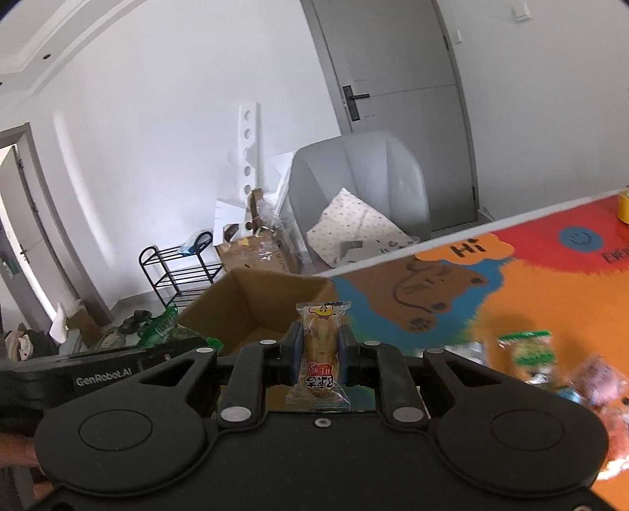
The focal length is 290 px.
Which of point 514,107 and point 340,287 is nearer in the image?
point 340,287

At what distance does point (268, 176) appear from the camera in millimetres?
1757

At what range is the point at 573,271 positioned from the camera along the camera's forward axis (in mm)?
304

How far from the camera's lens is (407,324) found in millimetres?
341

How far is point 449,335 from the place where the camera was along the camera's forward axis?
303 millimetres

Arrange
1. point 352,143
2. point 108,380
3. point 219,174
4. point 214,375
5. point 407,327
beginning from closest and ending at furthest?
point 214,375, point 108,380, point 407,327, point 352,143, point 219,174

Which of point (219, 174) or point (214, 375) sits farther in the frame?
point (219, 174)

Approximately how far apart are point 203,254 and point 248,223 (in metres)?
0.400

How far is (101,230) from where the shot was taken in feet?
6.362

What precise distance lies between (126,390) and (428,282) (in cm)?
39.7

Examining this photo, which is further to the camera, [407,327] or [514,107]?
[514,107]

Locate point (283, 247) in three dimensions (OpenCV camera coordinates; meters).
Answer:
(-0.234, -0.071, 1.749)

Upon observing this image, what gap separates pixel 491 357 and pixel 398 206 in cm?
79.4

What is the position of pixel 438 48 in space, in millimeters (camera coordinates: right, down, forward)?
(736, -1341, 1407)

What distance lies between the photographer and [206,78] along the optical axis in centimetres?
149.8

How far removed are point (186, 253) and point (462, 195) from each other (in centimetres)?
186.8

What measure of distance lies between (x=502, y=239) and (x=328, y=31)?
167.3 cm

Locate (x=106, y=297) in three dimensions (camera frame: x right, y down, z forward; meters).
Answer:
(-2.017, 0.355, 2.198)

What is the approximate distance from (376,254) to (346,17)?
1.528 meters

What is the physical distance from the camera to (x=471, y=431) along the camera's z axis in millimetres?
47

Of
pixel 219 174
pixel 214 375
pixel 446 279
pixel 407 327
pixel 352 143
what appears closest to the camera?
pixel 214 375

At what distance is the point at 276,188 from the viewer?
1761mm

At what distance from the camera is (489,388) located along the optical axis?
60 mm
